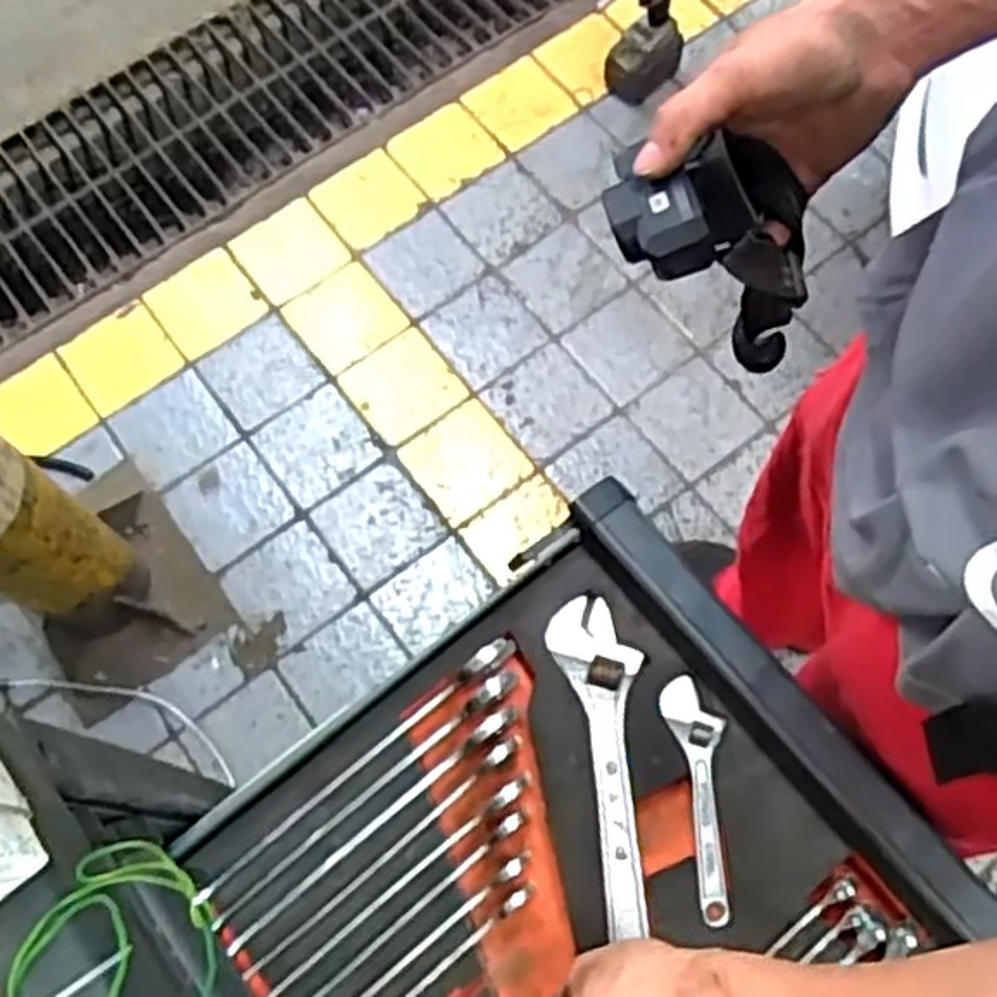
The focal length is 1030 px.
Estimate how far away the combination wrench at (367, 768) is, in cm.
64.9
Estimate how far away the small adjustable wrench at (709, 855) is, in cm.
64.2
